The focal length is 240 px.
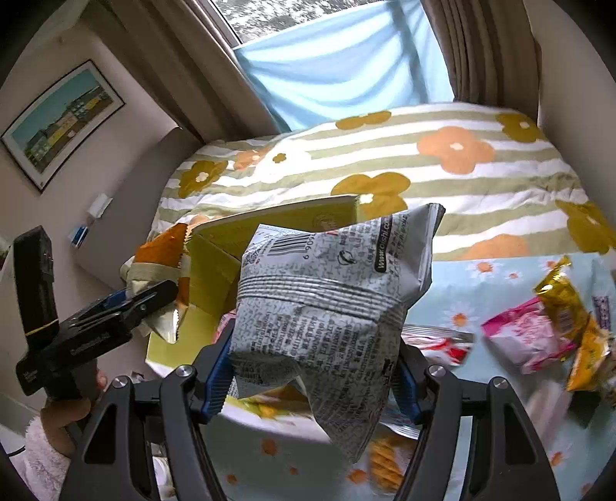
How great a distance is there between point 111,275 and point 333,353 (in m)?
1.228

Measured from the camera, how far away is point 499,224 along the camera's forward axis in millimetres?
431

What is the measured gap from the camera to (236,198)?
94.2cm

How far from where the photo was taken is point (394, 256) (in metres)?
0.081

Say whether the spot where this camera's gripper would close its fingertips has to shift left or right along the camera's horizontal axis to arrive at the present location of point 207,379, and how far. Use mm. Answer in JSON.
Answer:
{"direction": "left", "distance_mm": 36}

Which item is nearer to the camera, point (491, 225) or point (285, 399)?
point (285, 399)

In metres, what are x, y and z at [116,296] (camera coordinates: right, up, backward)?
(-0.206, -0.036, -0.190)

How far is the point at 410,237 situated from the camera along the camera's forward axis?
84 mm

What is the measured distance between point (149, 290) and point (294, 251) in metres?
0.143

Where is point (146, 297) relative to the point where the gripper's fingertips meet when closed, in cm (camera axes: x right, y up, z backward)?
(-12.9, 0.9, -2.4)

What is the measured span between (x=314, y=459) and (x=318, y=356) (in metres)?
0.269

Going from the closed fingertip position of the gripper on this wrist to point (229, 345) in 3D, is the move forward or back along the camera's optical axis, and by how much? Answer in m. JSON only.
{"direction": "back", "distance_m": 0.039}

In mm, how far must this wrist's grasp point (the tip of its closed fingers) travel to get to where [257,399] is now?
199

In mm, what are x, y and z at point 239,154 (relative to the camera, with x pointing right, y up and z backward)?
(-369, 581, -1141)

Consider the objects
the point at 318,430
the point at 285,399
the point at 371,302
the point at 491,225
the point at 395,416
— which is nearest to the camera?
the point at 371,302

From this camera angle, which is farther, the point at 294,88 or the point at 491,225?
the point at 294,88

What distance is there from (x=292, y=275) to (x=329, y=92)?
4.512 feet

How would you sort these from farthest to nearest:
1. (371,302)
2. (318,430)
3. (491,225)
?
(491,225) > (318,430) > (371,302)

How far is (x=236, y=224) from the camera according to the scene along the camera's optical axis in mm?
342

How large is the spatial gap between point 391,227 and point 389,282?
0.069 ft

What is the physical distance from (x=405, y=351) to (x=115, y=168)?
4.748 ft

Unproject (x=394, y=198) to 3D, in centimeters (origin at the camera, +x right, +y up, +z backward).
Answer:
(24.4, 18.3, -62.3)

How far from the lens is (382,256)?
7.9cm

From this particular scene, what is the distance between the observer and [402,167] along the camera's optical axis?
0.669 m

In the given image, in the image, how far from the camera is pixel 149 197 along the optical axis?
105.5cm

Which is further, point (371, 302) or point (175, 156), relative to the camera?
point (175, 156)

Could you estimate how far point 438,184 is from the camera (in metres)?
0.581
